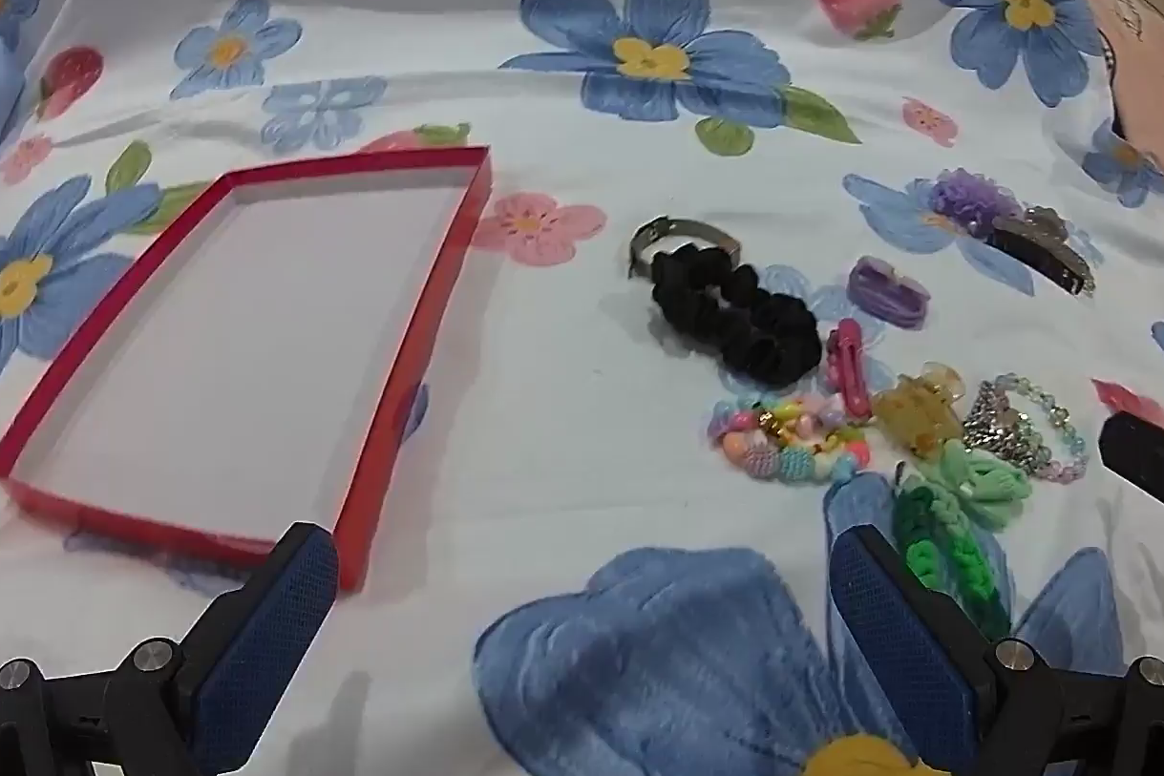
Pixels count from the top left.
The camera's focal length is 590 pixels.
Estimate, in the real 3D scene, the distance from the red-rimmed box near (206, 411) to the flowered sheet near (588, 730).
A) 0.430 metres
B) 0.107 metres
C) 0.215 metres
C) 0.215 metres
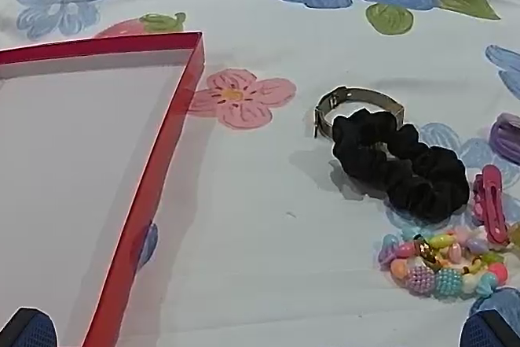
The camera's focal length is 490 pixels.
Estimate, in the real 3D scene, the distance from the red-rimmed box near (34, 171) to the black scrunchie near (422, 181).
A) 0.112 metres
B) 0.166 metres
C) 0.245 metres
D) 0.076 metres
C) 0.245 metres
